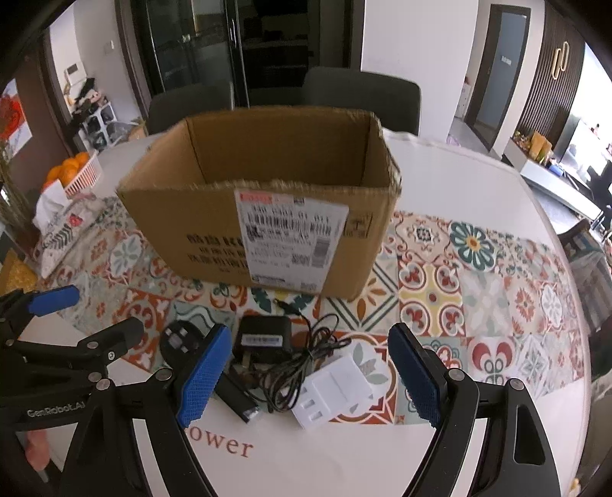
Could you work out the distance between point (400, 293) and the table at (478, 184)? Answer: approx 35.6 centimetres
Which is farther away in this picture, the table at (478, 184) or the cardboard box at (268, 214)? Answer: The table.
I want to know how far point (386, 272) is from the camera. Answer: Looks like 28.2 centimetres.
Estimate the camera's range to point (278, 305). Answer: Around 26.0 centimetres.
Point (245, 396) and point (400, 293): how much farther off is the second one? Answer: Looks like 8.1 centimetres.
